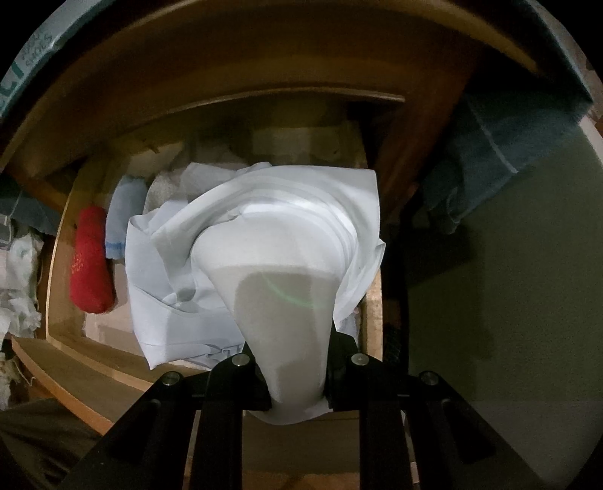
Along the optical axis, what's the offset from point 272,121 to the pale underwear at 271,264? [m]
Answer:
-0.157
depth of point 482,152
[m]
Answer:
0.086
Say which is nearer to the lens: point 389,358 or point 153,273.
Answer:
point 153,273
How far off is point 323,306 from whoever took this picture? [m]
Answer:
0.084
